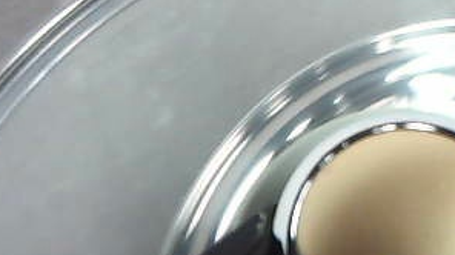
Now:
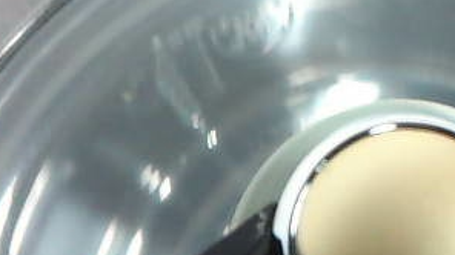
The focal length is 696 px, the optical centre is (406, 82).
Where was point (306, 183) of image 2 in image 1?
moved
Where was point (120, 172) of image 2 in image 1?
hidden
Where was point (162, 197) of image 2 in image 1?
hidden
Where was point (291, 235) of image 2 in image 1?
moved
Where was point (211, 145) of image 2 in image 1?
hidden
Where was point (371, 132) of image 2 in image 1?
moved
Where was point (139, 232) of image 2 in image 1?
hidden
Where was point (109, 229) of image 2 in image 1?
hidden
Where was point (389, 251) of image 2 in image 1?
moved
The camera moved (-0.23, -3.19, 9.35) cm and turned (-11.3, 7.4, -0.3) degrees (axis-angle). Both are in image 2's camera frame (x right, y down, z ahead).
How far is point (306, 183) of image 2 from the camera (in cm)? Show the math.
Same point in image 1: it moved, so can't triangulate
Depth ≈ 11.6 cm
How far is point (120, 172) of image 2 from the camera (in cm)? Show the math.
Same point in image 1: hidden, so can't triangulate
Depth ≈ 19.6 cm
